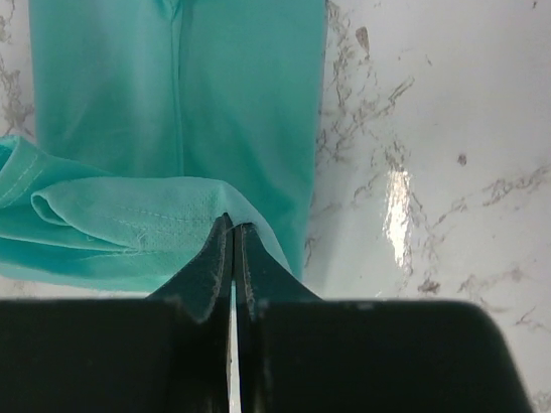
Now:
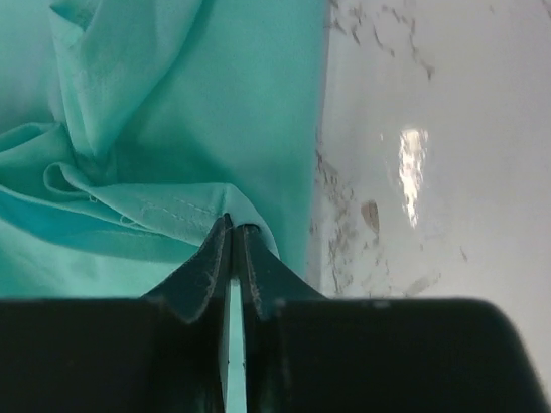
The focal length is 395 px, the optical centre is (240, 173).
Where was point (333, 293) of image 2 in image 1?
[337, 105]
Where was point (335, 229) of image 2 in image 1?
[338, 51]
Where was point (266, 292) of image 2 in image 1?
on the gripper
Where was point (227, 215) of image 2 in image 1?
on the gripper
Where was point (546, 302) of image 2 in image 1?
[487, 90]
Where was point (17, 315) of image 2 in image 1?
on the gripper
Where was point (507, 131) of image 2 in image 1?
out of view
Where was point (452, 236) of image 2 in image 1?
[420, 46]
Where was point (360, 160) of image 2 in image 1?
out of view
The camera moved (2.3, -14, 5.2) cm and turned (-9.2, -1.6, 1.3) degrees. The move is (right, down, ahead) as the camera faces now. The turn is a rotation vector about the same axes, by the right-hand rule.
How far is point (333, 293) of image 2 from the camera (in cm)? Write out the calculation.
Same point in image 1: (337, 105)
Lens distortion: small
Corrected for the turn = (337, 105) rotated by (9.2, 1.6, -1.3) degrees = (351, 34)
Disparity in y = 34 - 293 = -259 px
Pixels from centre = 34 - 173 = -139 px
Depth = (focal length * move down - pixels from centre * move ahead) / disparity = (395 * (-14) - (-139) * 5.2) / (-259) = (-5530 - (-722.8)) / (-259) = -4807.2 / (-259) = 18.6 cm
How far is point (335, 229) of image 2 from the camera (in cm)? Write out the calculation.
Same point in image 1: (338, 51)
Lens distortion: small
Corrected for the turn = (338, 51) rotated by (9.2, 1.6, -1.3) degrees = (353, -27)
Disparity in y = -27 - 229 = -256 px
Pixels from centre = -27 - 173 = -200 px
Depth = (focal length * move down - pixels from centre * move ahead) / disparity = (395 * (-14) - (-200) * 5.2) / (-256) = (-5530 - (-1040)) / (-256) = -4490 / (-256) = 17.5 cm
